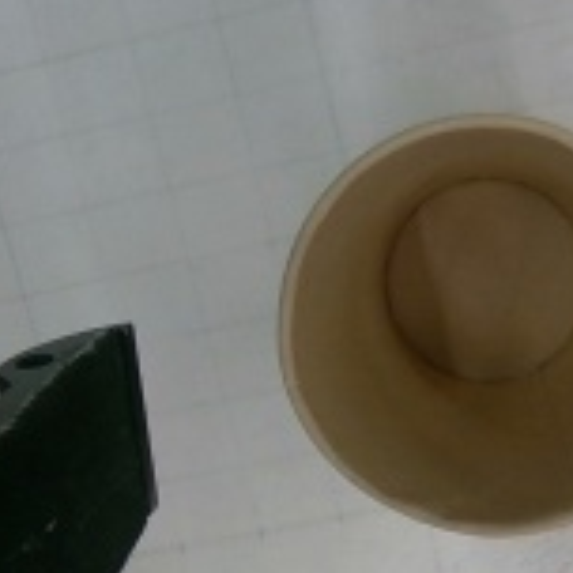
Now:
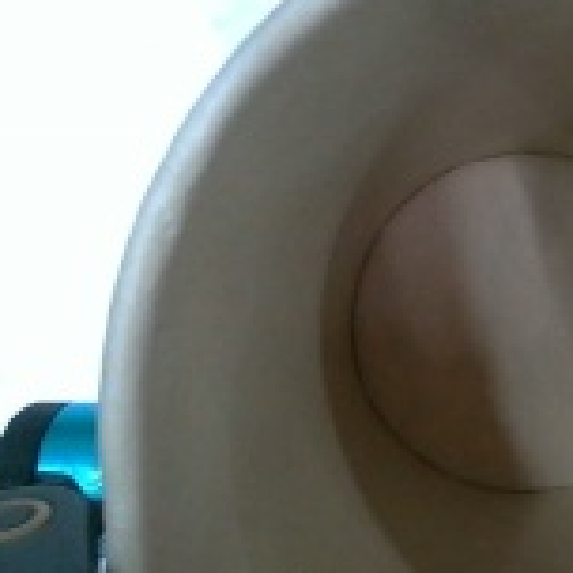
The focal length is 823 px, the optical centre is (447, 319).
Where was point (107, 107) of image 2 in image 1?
out of view
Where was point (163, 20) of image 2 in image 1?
out of view
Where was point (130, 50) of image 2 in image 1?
out of view
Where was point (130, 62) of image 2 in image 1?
out of view
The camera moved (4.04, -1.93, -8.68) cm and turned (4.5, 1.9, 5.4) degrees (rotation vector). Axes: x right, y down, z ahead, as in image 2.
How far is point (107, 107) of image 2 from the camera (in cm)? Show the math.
Match in image 1: out of view, so can't triangulate
Depth by eye: about 29.5 cm
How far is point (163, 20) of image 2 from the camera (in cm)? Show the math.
Match in image 1: out of view, so can't triangulate
Depth by eye: about 29.3 cm
